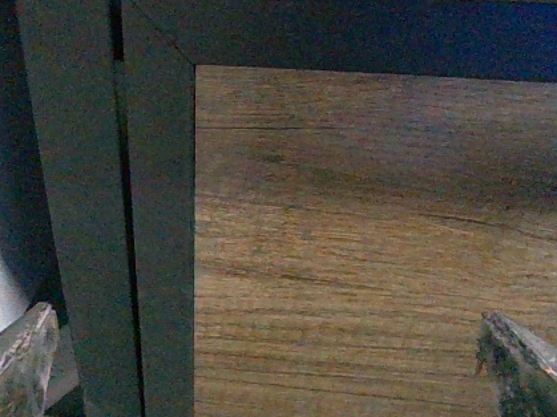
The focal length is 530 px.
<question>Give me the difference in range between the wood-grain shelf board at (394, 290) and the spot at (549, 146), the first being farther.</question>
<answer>approx. 1.7 inches</answer>
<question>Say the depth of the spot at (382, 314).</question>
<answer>approx. 11.6 inches</answer>
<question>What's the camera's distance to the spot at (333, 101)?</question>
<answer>approx. 8.9 inches</answer>
